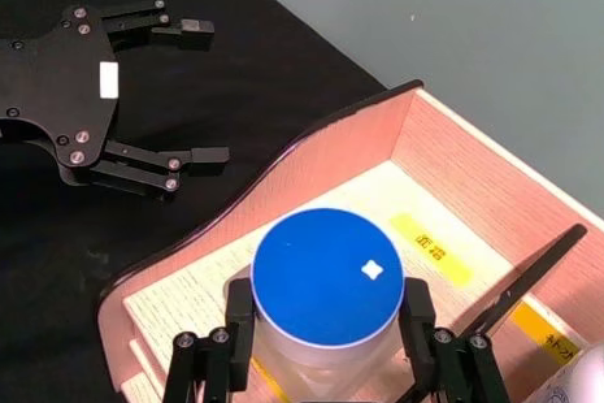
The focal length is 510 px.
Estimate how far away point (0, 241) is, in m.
0.32
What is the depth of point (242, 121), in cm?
45.6
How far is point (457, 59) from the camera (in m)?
0.45
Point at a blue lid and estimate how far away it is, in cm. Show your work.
Position in the image: (326, 272)
Edges: (251, 276), (402, 276)
Apparent size = 402 - 251 = 151 px
Real size ≈ 4.5 cm
Distance = focal length · real size / apparent size = 510 · 4.5 / 151 = 15.2 cm
